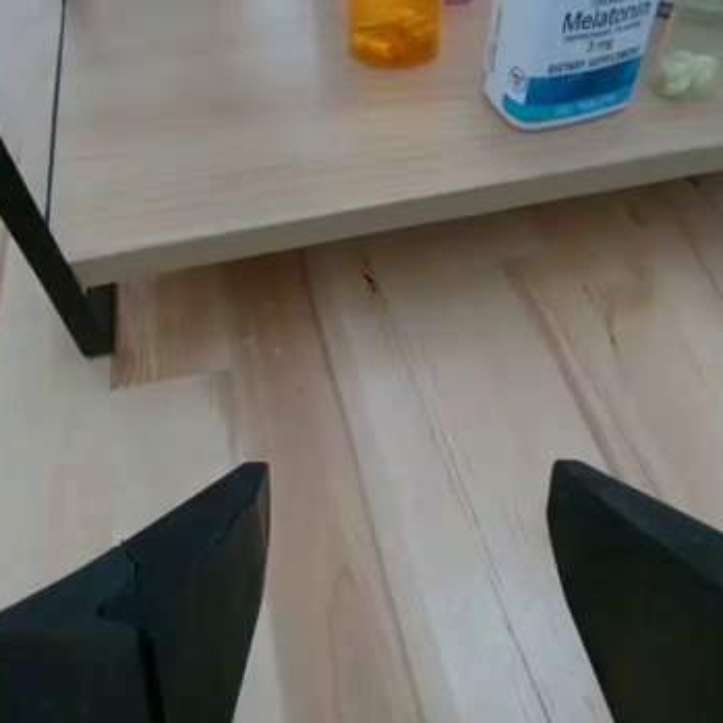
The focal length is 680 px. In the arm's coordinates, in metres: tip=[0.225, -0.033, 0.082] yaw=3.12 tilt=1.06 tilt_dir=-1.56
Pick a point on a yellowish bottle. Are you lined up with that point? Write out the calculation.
Yellowish bottle: pixel (394, 44)
Where the gripper would land if lowered straight down: (418, 671)
Gap right in the picture ≈ 0.001 m
Gap up in the picture ≈ 0.221 m
Picture right, in the arm's axes = (cos(yaw), sin(yaw)) = (cos(3.12), sin(3.12)) = (-1.000, 0.022)
Picture up, in the arm's axes = (-sin(yaw), cos(yaw)) = (-0.022, -1.000)
Move = gap right * picture right + gap up * picture up = 0.001 * (-1.000, 0.022) + 0.221 * (-0.022, -1.000) = (-0.006, -0.221) m
Goal = tip + move = (0.225, -0.033) + (-0.006, -0.221) = (0.219, -0.254) m
Length of the move = sqrt((-0.006)^2 + (-0.221)^2) = 0.221 m
Lined up (within 0.02 m)? 0.221 >= 0.02, so no
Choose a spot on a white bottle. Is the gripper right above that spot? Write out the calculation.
White bottle: pixel (564, 50)
Where the gripper would land if lowered straight down: (418, 671)
Gap right in the picture ≈ 0.054 m
Gap up in the picture ≈ 0.164 m
Picture right, in the arm's axes = (cos(yaw), sin(yaw)) = (cos(3.12), sin(3.12)) = (-1.000, 0.022)
Picture up, in the arm's axes = (-sin(yaw), cos(yaw)) = (-0.022, -1.000)
Move = gap right * picture right + gap up * picture up = 0.054 * (-1.000, 0.022) + 0.164 * (-0.022, -1.000) = (-0.058, -0.163) m
Goal = tip + move = (0.225, -0.033) + (-0.058, -0.163) = (0.167, -0.196) m
Length of the move = sqrt((-0.058)^2 + (-0.163)^2) = 0.173 m
Lined up (within 0.02 m)? 0.173 >= 0.02, so no
